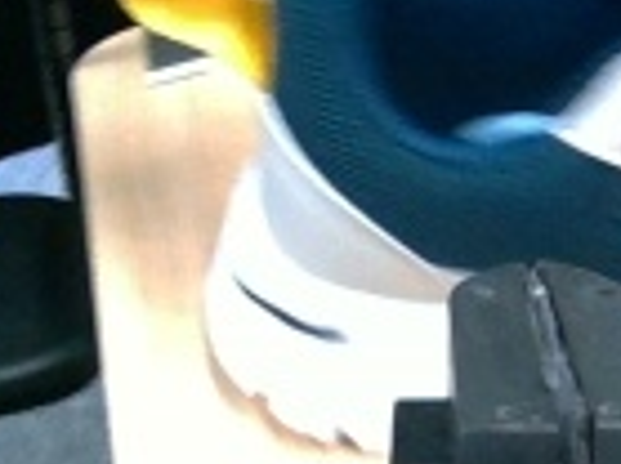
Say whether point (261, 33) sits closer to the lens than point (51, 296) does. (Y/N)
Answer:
Y
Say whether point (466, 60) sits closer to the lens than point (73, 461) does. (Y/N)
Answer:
Y
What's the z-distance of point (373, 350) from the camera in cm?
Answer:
The camera depth at point (373, 350) is 19.5 centimetres.
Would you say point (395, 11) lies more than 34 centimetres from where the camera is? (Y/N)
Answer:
N
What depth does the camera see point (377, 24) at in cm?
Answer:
Point (377, 24) is at a depth of 18.2 centimetres.
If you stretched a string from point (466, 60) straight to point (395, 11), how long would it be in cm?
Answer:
The segment joining point (466, 60) and point (395, 11) has a length of 1.9 centimetres.
